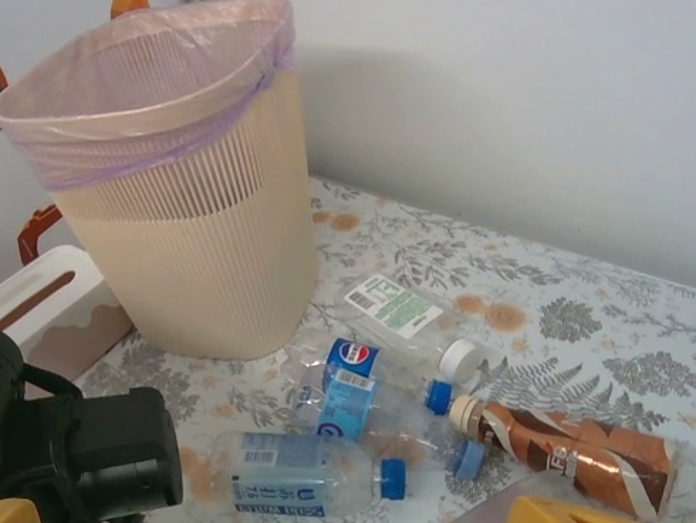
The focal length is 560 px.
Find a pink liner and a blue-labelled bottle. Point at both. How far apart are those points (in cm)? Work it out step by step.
Pink liner: pixel (162, 135), depth ≈ 41.5 cm
Blue-labelled bottle: pixel (304, 473), depth ≈ 44.4 cm
Difference across the image ≈ 28.0 cm
Depth difference = 44.4 - 41.5 = 2.9 cm
Straight-line distance = sqrt(difference across the image^2 + depth difference^2) = sqrt(28.0^2 + 2.9^2) = 28.1 cm
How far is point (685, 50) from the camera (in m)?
0.489
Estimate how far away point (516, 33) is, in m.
0.577
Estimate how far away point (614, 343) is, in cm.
53.3
